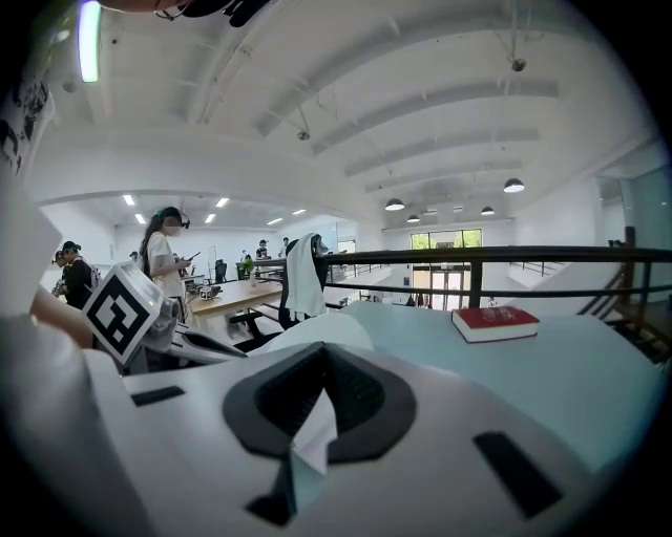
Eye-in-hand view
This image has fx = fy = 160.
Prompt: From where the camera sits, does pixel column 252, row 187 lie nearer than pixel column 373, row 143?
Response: Yep

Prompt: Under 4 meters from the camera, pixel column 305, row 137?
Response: Yep

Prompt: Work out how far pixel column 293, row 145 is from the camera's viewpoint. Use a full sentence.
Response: Looking through the camera, pixel column 293, row 145 is about 3.02 meters away.

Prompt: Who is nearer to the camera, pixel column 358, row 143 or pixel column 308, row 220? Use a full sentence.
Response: Between pixel column 358, row 143 and pixel column 308, row 220, the lens is nearest to pixel column 358, row 143.

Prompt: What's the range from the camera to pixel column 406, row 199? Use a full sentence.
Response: The photo places pixel column 406, row 199 at a depth of 5.64 meters.

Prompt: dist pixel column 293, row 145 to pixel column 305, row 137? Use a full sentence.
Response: Pixel column 305, row 137 lies at a distance from pixel column 293, row 145 of about 1.33 meters.

